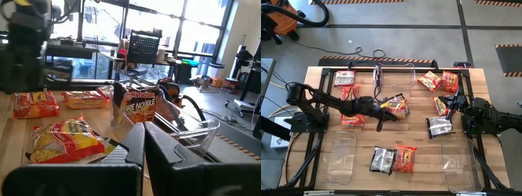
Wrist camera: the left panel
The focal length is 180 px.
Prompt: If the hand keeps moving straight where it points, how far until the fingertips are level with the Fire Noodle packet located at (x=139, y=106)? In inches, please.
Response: 14.2 in more.

